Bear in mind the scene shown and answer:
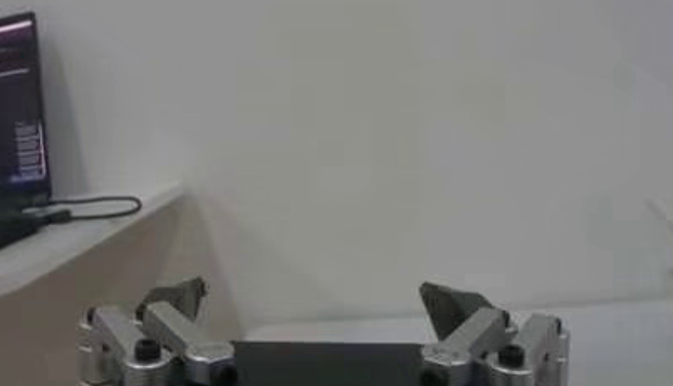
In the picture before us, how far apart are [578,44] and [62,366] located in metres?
0.826

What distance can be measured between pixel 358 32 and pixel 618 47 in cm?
28.7

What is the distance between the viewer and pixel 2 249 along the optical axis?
500mm

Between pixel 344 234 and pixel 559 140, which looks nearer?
pixel 559 140

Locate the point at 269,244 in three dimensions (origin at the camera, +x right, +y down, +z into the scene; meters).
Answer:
(-0.090, 0.067, 0.731)

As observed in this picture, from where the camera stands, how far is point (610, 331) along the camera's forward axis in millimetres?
593

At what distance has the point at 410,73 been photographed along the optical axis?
2.157 feet

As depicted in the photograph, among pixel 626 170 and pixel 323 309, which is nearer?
pixel 626 170

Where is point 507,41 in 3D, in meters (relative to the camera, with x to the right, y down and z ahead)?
(0.194, -0.173, 0.633)

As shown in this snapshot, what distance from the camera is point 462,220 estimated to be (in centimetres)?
68.2

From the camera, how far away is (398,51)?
654mm

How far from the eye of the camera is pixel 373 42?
657mm

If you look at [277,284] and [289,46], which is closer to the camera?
[289,46]

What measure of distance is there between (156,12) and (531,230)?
542 millimetres

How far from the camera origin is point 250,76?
2.264ft

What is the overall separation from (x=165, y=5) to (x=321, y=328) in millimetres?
461

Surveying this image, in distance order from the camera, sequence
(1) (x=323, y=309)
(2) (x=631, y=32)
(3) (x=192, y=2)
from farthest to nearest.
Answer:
1. (1) (x=323, y=309)
2. (3) (x=192, y=2)
3. (2) (x=631, y=32)

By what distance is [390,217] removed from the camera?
27.42 inches

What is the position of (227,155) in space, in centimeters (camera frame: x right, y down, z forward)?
(-14.4, -5.0, 71.6)

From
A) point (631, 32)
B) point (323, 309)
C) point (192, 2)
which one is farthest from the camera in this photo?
point (323, 309)

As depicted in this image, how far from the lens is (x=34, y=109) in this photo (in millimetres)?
721

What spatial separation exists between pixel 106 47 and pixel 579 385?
0.672 meters

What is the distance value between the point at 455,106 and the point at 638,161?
20.7cm
